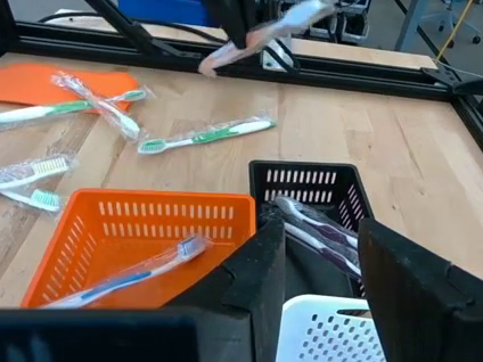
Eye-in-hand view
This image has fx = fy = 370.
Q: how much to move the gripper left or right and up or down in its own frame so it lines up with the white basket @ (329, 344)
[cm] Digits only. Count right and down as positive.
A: 2.0, 13.8
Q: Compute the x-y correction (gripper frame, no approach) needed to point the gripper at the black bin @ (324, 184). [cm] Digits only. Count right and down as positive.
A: 3.1, 9.6
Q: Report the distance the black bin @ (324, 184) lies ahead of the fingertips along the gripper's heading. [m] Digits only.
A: 0.265
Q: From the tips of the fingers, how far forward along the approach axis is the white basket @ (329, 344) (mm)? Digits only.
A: 92
